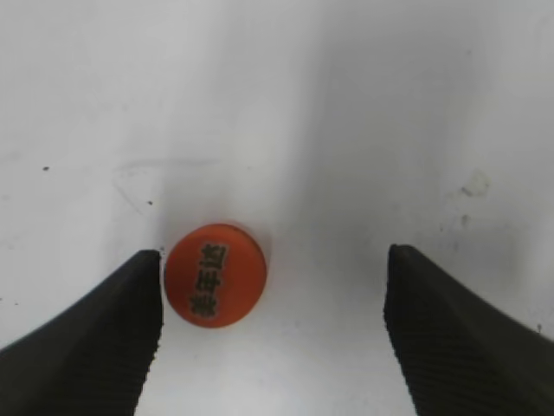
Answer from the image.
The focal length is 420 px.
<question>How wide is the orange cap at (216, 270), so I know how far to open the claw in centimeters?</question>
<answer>2.9 cm</answer>
